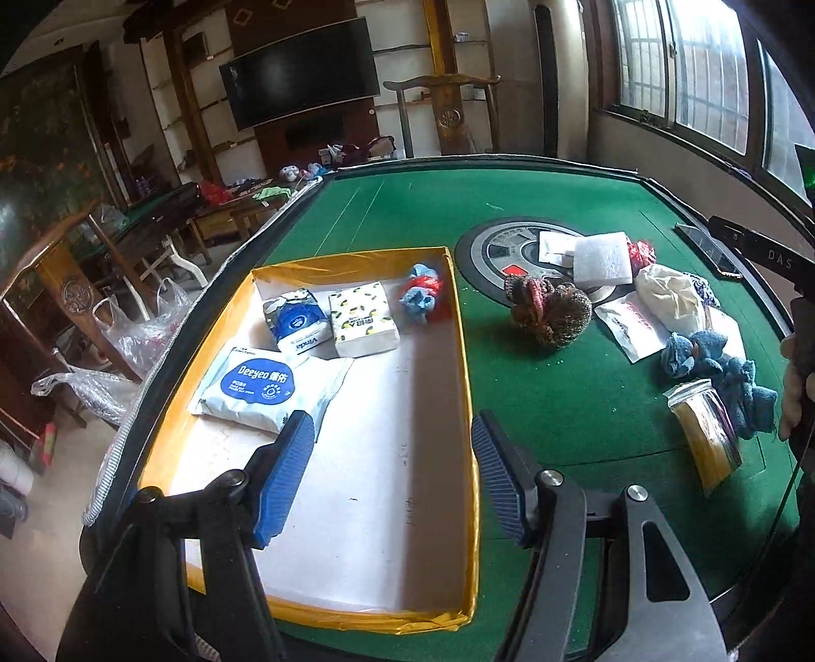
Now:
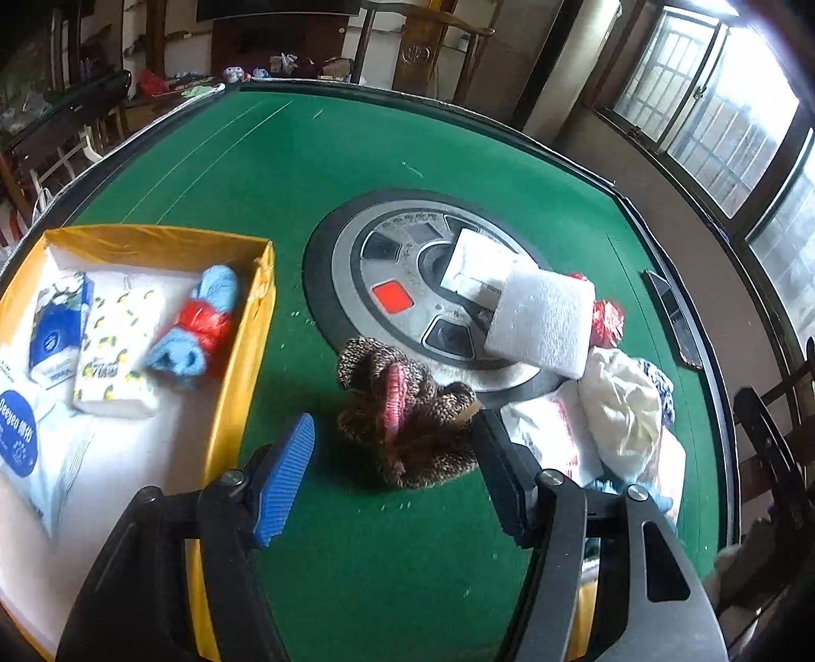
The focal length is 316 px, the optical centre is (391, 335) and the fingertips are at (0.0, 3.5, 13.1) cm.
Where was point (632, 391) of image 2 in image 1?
[669, 280]
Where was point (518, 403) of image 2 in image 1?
[602, 304]
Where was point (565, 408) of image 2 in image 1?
[633, 305]
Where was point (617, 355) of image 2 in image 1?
[653, 265]
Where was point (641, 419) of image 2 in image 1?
[682, 295]
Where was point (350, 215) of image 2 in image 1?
[471, 239]
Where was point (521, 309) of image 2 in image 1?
[587, 257]
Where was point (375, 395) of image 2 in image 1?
[526, 299]
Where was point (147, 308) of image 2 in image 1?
[380, 290]
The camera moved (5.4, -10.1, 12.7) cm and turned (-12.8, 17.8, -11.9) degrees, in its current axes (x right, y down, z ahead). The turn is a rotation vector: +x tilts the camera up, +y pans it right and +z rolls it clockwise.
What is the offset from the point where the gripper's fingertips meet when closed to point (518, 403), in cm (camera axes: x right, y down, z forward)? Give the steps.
In image 1: (602, 304)
Lens distortion: noticeable, but triangulation still works here
With the camera's turn undone = (602, 304) rotated by (12.8, -17.8, 11.9) degrees = (494, 270)
Parallax in y = 270 - 403 = -133 px
Pixels from centre = 270 - 335 = -65 px
Depth = (focal length × move down - pixels from centre × move ahead) / parallax = (316 × (-10.1) - (-65) × 12.7) / (-133) = (-3191.6 - (-825.5)) / (-133) = -2366.1 / (-133) = 17.8 cm
Right of the camera ≈ 7.7 cm
Down from the camera ≈ 4.1 cm
Offset = (right, down, depth) - fingertips = (7.7, 4.1, 17.8) - (0.0, 3.5, 13.1) = (7.7, 0.6, 4.7) cm
If I closed now, would that point be between the fingertips? no
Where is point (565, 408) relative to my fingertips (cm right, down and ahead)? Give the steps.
In image 1: (633, 305)
Lens distortion: noticeable, but triangulation still works here
With the camera's turn undone = (633, 305) rotated by (12.8, -17.8, 11.9) degrees = (516, 277)
Parallax in y = 277 - 408 = -131 px
Pixels from centre = 277 - 335 = -58 px
Depth = (focal length × move down - pixels from centre × move ahead) / parallax = (316 × (-10.1) - (-58) × 12.7) / (-131) = (-3191.6 - (-736.6)) / (-131) = -2455 / (-131) = 18.7 cm
Right of the camera ≈ 11.9 cm
Down from the camera ≈ 5.0 cm
Offset = (right, down, depth) - fingertips = (11.9, 5.0, 18.7) - (0.0, 3.5, 13.1) = (11.9, 1.5, 5.6) cm
If I closed now, would that point be between the fingertips? no
